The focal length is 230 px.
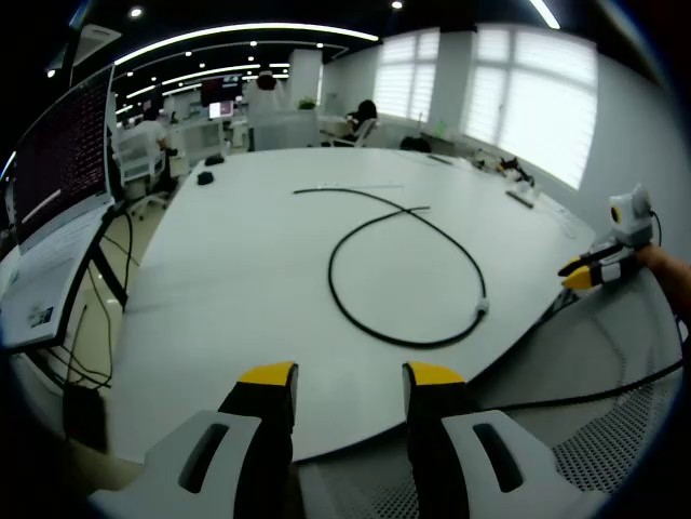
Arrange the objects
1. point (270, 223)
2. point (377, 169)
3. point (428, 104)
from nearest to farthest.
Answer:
1. point (270, 223)
2. point (377, 169)
3. point (428, 104)

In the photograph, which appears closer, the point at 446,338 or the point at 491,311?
the point at 446,338

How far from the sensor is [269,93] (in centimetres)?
188.2

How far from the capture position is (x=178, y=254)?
34.7 cm

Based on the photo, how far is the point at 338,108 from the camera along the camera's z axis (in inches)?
176.67

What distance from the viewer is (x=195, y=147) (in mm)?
1839

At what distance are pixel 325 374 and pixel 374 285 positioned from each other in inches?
6.24

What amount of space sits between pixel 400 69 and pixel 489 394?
4163 mm

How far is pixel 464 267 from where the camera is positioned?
0.40 metres

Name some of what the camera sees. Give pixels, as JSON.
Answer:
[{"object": "cable", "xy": [356, 233]}]

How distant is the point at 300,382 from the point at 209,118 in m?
3.52

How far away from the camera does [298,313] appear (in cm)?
28.8

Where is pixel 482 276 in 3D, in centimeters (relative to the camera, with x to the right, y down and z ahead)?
(25.3, 2.7, 38.2)

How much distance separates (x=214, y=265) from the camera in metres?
0.34

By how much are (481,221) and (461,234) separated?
156 millimetres

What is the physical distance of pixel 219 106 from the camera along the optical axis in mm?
2238

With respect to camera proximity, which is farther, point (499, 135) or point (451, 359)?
point (499, 135)

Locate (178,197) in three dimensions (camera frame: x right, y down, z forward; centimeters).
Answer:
(-52.7, -19.9, 54.2)
